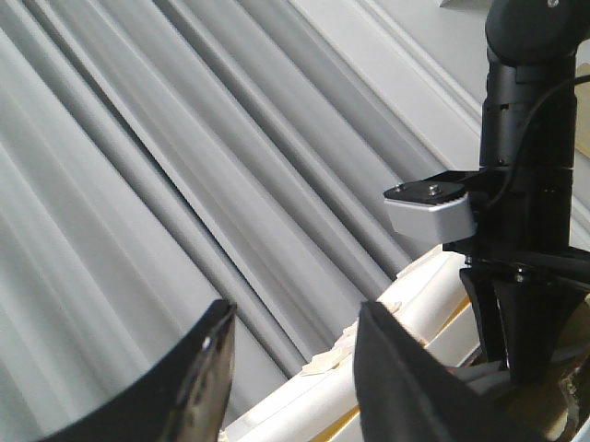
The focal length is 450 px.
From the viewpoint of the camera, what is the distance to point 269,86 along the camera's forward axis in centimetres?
105.2

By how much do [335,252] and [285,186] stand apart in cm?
17.3

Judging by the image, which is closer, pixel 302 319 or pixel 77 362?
pixel 77 362

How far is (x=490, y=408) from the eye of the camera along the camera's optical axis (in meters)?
0.067

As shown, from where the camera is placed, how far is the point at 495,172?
0.290m

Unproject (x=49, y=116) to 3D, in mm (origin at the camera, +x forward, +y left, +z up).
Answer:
(906, 486, 170)

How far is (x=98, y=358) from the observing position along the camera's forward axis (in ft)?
2.495

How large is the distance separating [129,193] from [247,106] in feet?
1.087

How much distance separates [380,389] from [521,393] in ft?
0.865

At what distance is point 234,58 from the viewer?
1.055 meters

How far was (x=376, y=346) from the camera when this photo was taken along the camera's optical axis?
9.3cm

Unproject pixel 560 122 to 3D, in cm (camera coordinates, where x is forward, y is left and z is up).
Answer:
(27.3, -15.8, 4.8)

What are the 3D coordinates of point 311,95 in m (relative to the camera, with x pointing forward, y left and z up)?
(1.047, -0.036, 0.247)

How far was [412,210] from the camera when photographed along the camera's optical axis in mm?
268

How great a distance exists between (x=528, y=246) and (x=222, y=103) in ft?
2.624

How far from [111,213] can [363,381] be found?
2.773ft

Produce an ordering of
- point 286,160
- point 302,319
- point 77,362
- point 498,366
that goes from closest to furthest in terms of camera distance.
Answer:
point 498,366, point 77,362, point 302,319, point 286,160

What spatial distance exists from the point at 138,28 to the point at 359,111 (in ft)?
1.729

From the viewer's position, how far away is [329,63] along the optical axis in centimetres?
109.3

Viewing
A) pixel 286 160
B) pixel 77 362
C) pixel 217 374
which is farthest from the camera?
pixel 286 160

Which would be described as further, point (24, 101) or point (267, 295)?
point (24, 101)

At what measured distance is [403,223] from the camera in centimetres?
27.6

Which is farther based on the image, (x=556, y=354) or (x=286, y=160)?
(x=286, y=160)
